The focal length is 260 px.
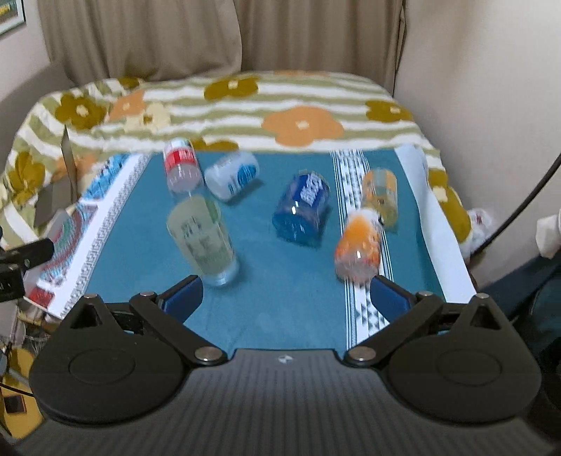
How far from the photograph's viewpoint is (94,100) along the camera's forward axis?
108.2cm

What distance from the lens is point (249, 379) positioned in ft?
0.16

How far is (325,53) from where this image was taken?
128.2cm

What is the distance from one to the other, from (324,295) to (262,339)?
0.10 m

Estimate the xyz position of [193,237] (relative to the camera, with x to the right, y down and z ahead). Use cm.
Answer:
(-9.1, 2.3, 25.2)

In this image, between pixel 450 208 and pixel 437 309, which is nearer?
pixel 437 309

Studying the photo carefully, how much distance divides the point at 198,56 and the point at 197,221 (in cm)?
136.5

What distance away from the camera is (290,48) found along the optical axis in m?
1.27

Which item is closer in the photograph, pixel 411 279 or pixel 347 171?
pixel 411 279

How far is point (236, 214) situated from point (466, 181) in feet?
2.88

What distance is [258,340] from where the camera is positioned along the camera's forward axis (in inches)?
11.17

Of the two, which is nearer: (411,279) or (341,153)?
(411,279)

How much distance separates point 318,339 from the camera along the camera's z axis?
285 mm

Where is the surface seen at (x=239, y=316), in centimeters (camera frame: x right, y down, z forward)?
(-5.6, 12.5, 30.4)

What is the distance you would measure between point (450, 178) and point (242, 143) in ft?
2.72

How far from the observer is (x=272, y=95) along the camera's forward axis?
104.4 cm

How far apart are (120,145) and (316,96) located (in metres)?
0.85

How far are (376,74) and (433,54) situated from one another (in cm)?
49.4

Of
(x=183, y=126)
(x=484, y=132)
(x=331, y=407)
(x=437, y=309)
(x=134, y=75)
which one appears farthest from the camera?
(x=134, y=75)

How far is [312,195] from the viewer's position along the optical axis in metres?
0.35

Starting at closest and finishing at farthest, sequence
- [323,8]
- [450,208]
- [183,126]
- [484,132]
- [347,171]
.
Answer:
[347,171] < [450,208] < [484,132] < [183,126] < [323,8]

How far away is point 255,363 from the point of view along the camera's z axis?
54 millimetres

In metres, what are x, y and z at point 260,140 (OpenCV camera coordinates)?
(-0.080, -0.251, 0.854)
